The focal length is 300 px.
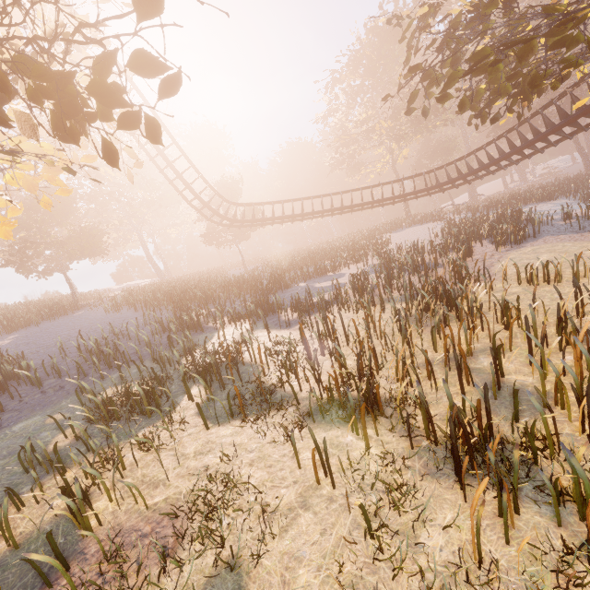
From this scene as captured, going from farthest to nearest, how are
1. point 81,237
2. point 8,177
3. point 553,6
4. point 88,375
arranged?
point 81,237 > point 88,375 > point 553,6 > point 8,177

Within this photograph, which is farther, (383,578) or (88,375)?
(88,375)

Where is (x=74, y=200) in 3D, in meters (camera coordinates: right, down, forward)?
(-22.77, -9.74, 30.42)

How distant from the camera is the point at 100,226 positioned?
4388cm

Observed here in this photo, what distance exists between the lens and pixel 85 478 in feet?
21.0

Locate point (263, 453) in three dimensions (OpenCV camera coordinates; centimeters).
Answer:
(-65, 326, 607)

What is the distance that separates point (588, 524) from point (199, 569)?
4784mm

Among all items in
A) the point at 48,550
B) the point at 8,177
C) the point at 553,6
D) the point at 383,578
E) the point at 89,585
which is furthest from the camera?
the point at 553,6

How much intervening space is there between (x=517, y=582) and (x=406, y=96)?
43.0 metres

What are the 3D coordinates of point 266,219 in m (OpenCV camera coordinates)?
(-2.42, -6.47, 25.39)

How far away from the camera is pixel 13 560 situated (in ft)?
16.1

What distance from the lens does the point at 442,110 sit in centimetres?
3672

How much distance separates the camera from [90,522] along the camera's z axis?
5316 mm

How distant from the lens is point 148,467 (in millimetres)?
6371

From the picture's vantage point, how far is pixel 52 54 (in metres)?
3.26

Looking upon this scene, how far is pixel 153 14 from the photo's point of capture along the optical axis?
290cm

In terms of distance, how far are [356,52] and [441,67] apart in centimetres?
3428

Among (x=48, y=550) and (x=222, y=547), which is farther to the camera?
(x=48, y=550)

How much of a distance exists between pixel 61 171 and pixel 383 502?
8225mm

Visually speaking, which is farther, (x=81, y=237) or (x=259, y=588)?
(x=81, y=237)

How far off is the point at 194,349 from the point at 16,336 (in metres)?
19.2

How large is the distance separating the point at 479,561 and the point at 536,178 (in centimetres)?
9790

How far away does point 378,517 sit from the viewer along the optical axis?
4.28m
